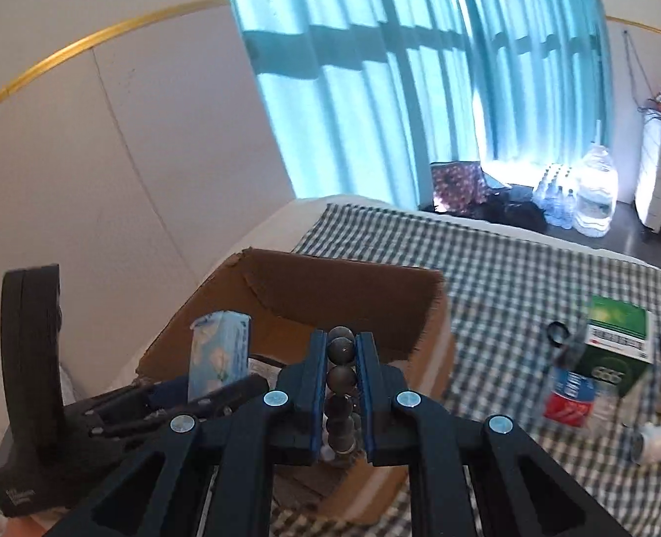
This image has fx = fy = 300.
<question>Checking: how far is the red label at (x=568, y=404) from my camera right now in mm?</question>
<answer>189 millimetres</answer>
<question>Where along the depth axis is point (x=331, y=481), counting from the camera in mm?</question>
<answer>249 millimetres</answer>
<question>Give me the depth of the black-and-white checked cloth at (x=488, y=276). (Unit: mm)</question>
<answer>386 millimetres</answer>
<question>The tissue pack at (x=218, y=355) is how far from the camera in mm?</question>
<answer>180 millimetres</answer>
<question>In terms of depth, which comes first from the camera: point (x=514, y=131) or point (x=258, y=56)?</question>
<answer>Point (x=258, y=56)</answer>
